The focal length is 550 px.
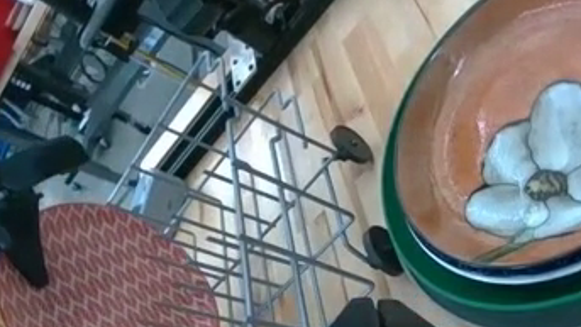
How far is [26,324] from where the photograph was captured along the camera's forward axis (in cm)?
44.9

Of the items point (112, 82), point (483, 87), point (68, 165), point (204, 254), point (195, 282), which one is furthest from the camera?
point (112, 82)

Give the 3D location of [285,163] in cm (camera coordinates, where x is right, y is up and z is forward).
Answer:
(-0.5, -0.1, 63.2)

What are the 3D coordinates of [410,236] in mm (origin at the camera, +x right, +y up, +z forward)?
(85, -52, 381)

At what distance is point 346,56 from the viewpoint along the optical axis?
630 millimetres

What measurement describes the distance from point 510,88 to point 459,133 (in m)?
0.043

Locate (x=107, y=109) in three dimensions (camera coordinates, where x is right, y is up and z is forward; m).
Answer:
(-1.152, 0.333, 3.616)

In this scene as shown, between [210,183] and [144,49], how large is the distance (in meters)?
0.643

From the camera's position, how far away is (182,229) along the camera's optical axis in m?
0.778

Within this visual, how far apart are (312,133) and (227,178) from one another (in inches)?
5.98

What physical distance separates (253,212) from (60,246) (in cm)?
21.8

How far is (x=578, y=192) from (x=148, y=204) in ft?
2.039

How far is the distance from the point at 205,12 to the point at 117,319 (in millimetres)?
363

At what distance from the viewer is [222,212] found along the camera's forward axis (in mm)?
705

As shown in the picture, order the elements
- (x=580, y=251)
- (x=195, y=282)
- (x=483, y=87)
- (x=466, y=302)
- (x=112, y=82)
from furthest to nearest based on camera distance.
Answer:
(x=112, y=82), (x=195, y=282), (x=483, y=87), (x=466, y=302), (x=580, y=251)

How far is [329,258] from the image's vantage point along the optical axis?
1.661 ft

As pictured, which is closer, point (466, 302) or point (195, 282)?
point (466, 302)

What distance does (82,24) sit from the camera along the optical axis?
48.50 inches

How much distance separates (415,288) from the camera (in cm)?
40.7

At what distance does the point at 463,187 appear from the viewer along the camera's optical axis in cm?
35.7

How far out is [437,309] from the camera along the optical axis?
38.4 cm

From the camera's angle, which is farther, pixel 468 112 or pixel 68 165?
pixel 68 165
